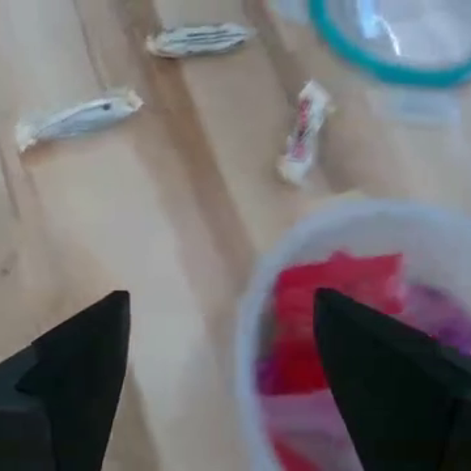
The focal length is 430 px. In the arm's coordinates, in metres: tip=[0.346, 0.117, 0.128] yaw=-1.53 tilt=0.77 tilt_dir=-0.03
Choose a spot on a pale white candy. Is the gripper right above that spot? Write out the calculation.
Pale white candy: pixel (296, 162)
Spot straight below the gripper: (188, 368)
Error right in the image ≈ 0.072 m
Error up in the image ≈ 0.133 m
Image right, in the arm's axes = (cos(yaw), sin(yaw)) = (cos(-1.53), sin(-1.53)) = (0.041, -0.999)
Image up, in the arm's axes = (-sin(yaw), cos(yaw)) = (0.999, 0.041)
Move = error right * image right + error up * image up = 0.072 * (0.041, -0.999) + 0.133 * (0.999, 0.041) = (0.136, -0.066) m
New position = tip + move = (0.346, 0.117) + (0.136, -0.066) = (0.482, 0.051) m
Distance to move = sqrt(0.136^2 + (-0.066)^2) = 0.151 m
Lined up (within 0.02 m)? 0.151 >= 0.02, so no
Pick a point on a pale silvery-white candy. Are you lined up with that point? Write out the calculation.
Pale silvery-white candy: pixel (49, 126)
Spot straight below the gripper: (188, 368)
Error right in the image ≈ -0.089 m
Error up in the image ≈ 0.145 m
Image right, in the arm's axes = (cos(yaw), sin(yaw)) = (cos(-1.53), sin(-1.53)) = (0.041, -0.999)
Image up, in the arm's axes = (-sin(yaw), cos(yaw)) = (0.999, 0.041)
Move = error right * image right + error up * image up = -0.089 * (0.041, -0.999) + 0.145 * (0.999, 0.041) = (0.141, 0.095) m
New position = tip + move = (0.346, 0.117) + (0.141, 0.095) = (0.487, 0.212) m
Distance to move = sqrt(0.141^2 + 0.095^2) = 0.170 m
Lined up (within 0.02 m)? 0.170 >= 0.02, so no
